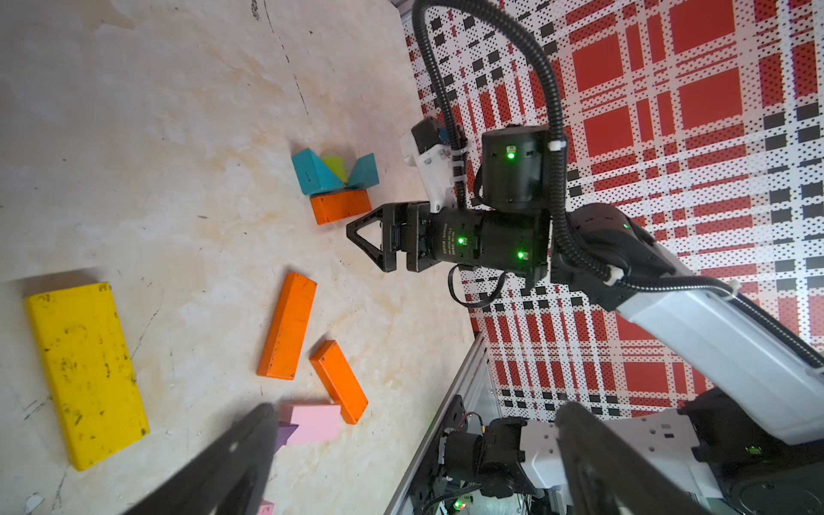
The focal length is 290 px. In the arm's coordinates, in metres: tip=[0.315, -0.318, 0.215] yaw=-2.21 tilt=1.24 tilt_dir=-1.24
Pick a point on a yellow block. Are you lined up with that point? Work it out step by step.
Yellow block: pixel (75, 322)
Going straight down, the gripper lands at: (161, 407)
Gap right in the picture ≈ -0.056 m
Gap up in the picture ≈ 0.040 m
Picture right, in the arm's axes = (cos(yaw), sin(yaw)) = (cos(-2.21), sin(-2.21)) = (-0.597, -0.803)
Picture up, in the arm's axes = (-sin(yaw), cos(yaw)) = (0.803, -0.597)
Move = gap right × picture right + gap up × picture up = -0.056 × (-0.597, -0.803) + 0.040 × (0.803, -0.597) = (0.066, 0.021) m
Target = tip + move = (0.315, -0.318) + (0.066, 0.021) = (0.381, -0.297) m
Distance to move = √(0.066² + 0.021²) = 0.069 m
Lined up (within 0.02 m)? 0.069 ≥ 0.02, so no
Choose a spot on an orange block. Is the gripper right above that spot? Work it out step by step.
Orange block: pixel (287, 331)
Going straight down, the gripper lands at: (161, 407)
Gap right in the picture ≈ 0.072 m
Gap up in the picture ≈ 0.056 m
Picture right, in the arm's axes = (cos(yaw), sin(yaw)) = (cos(-2.21), sin(-2.21)) = (-0.597, -0.803)
Picture up, in the arm's axes = (-sin(yaw), cos(yaw)) = (0.803, -0.597)
Move = gap right × picture right + gap up × picture up = 0.072 × (-0.597, -0.803) + 0.056 × (0.803, -0.597) = (0.002, -0.091) m
Target = tip + move = (0.315, -0.318) + (0.002, -0.091) = (0.317, -0.409) m
Distance to move = √(0.002² + (-0.091)²) = 0.091 m
Lined up (within 0.02 m)? 0.091 ≥ 0.02, so no
